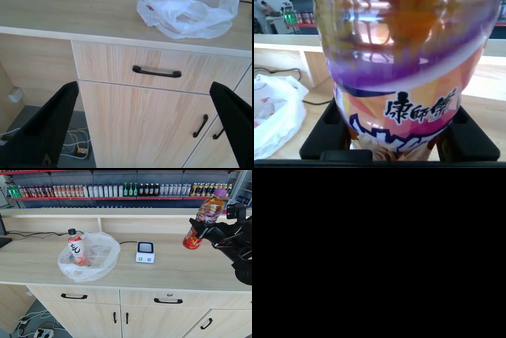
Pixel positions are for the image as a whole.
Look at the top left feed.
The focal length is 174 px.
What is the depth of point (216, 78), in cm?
45.4
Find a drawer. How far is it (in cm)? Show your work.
Location: (111, 61)
Opposite edges: (74, 59), (238, 77)
Apparent size = sqrt((238 - 74)^2 + (77 - 59)^2) = 165 px
Actual size: about 42.7 cm
Depth = focal length * actual size / apparent size = 174 * 42.7 / 165 = 45.0 cm
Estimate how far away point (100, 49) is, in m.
0.427
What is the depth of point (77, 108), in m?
1.357
